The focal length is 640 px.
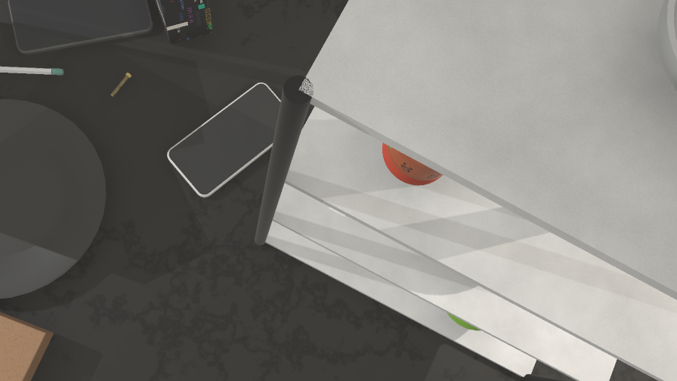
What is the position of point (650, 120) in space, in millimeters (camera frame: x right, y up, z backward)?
(139, 31, -286)

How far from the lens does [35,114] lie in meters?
0.699

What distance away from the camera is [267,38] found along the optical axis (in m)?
0.774

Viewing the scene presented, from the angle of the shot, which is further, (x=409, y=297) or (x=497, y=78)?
(x=409, y=297)

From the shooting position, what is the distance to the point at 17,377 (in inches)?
24.81

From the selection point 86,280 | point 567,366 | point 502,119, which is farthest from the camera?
point 86,280

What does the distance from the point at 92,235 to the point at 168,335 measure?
0.437 feet

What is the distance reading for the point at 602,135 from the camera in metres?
0.281

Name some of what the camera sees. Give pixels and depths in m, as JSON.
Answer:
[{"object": "phone", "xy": [227, 140], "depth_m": 0.733}]

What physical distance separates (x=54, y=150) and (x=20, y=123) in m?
0.046

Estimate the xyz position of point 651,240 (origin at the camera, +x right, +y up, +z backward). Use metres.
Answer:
(0.133, -0.021, -0.274)

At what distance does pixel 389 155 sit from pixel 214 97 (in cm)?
39.0

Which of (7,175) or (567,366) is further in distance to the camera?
(7,175)

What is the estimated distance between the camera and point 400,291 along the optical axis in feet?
2.387

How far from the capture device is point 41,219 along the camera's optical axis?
689 mm

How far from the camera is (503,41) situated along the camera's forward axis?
283 mm

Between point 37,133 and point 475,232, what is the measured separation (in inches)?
20.00

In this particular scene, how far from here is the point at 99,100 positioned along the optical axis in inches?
28.67
